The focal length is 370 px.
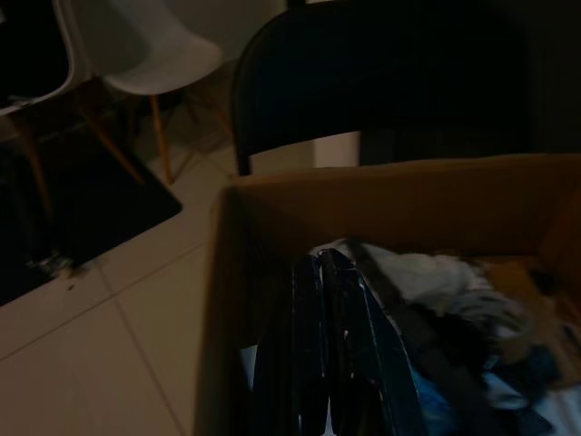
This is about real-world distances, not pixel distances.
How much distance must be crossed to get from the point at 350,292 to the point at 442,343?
291 mm

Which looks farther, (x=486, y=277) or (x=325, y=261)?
(x=486, y=277)

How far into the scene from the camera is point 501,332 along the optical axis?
1.137 ft

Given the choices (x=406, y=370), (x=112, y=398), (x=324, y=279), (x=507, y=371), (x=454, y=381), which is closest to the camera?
(x=406, y=370)

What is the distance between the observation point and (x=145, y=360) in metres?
0.932

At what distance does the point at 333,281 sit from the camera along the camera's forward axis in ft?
0.271

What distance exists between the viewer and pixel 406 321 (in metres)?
0.308

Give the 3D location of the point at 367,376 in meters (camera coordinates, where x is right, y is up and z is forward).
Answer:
(0.013, -0.028, 0.065)

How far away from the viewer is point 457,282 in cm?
40.6

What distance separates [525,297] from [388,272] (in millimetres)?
157

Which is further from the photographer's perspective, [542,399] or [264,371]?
[542,399]

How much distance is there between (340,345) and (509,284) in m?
0.447

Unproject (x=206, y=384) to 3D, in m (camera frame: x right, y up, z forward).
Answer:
(-0.066, -0.129, 0.286)

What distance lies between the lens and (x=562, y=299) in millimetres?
493

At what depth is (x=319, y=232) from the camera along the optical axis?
0.506 meters

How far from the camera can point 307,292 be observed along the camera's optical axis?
0.276ft

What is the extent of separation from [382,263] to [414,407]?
406 mm

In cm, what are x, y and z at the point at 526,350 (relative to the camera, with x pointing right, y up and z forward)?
(22.2, -12.7, 35.2)

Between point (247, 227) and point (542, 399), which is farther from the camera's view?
point (247, 227)

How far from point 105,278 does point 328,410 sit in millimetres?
1211

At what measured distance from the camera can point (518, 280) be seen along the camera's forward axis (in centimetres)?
44.1

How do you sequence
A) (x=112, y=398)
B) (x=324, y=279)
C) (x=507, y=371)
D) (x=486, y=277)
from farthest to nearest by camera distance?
(x=112, y=398) > (x=486, y=277) > (x=507, y=371) > (x=324, y=279)

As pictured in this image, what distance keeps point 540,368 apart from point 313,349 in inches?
15.23
